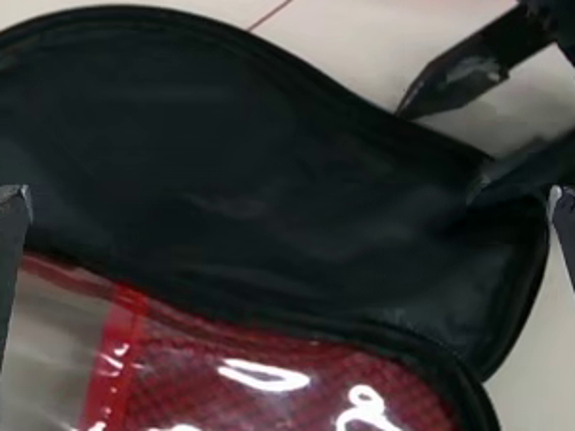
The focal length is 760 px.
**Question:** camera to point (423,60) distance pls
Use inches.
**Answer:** approx. 14.6 inches

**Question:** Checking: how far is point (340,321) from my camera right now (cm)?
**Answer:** approx. 26.1 centimeters

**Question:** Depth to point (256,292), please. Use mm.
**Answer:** approx. 271 millimeters

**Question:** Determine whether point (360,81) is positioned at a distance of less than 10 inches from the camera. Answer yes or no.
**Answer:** no

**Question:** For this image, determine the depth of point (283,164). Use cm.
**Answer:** approx. 31.5 centimeters

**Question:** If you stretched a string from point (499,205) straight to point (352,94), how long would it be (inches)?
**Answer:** approx. 3.3 inches

